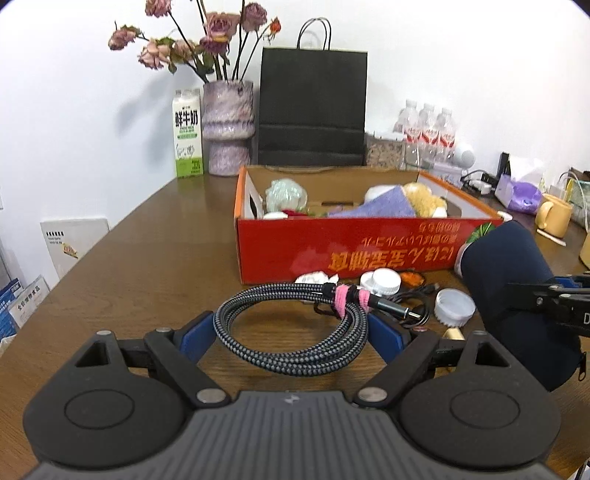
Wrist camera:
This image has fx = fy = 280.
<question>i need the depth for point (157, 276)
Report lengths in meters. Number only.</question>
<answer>0.28</answer>
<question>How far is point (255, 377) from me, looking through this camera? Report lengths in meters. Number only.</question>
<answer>0.18</answer>
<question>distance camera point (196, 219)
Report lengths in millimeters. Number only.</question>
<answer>425</answer>
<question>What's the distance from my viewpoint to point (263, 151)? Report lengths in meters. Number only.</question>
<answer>0.64</answer>
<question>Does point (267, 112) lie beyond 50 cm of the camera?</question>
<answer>Yes.</answer>
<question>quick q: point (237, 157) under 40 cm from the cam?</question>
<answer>No.</answer>
